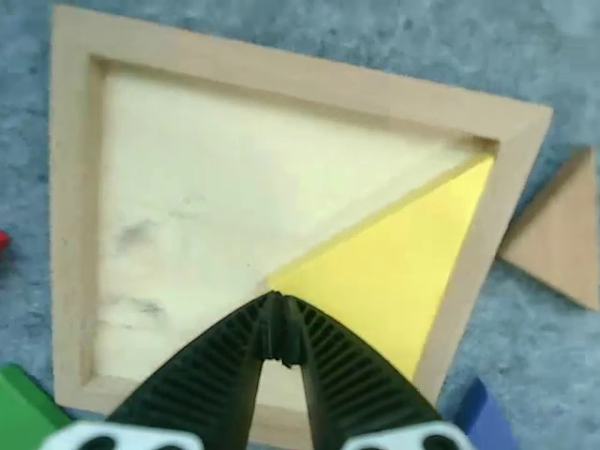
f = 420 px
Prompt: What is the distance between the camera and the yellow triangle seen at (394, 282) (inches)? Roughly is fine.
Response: 5 in

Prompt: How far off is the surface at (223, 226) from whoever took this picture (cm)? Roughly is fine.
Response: 12 cm

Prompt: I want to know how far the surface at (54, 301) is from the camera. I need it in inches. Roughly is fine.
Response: 5 in

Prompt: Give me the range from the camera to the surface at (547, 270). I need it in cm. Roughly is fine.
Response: 11 cm

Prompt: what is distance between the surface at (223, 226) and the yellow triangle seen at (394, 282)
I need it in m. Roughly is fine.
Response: 0.05 m

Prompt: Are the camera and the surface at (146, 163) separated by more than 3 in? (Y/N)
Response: Y

